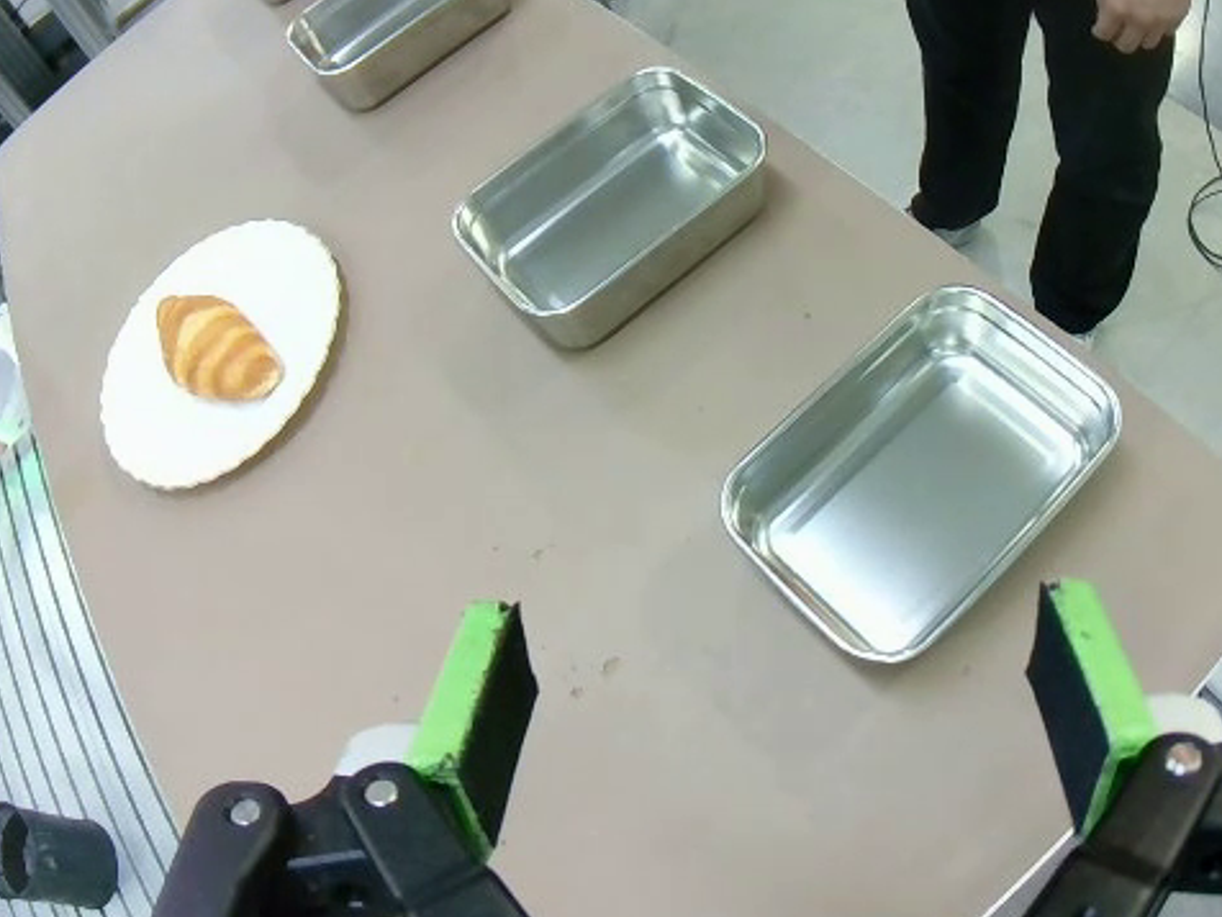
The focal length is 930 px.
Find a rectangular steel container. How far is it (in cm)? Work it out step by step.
Pixel: (922, 468)
Endpoints: (790, 600), (1049, 340)
Span in pixels = sqrt((1049 - 790)^2 + (600 - 340)^2) = 367 px
True span ≈ 18.5 cm
Distance from the camera = focal length * true span / span in pixels = 930 * 18.5 / 367 = 46.9 cm
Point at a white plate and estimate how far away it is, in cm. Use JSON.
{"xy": [175, 437], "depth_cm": 57.3}
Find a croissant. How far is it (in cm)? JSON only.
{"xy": [222, 360], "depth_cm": 56.1}
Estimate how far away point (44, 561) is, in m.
0.732
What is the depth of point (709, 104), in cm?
57.9
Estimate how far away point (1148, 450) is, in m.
0.466
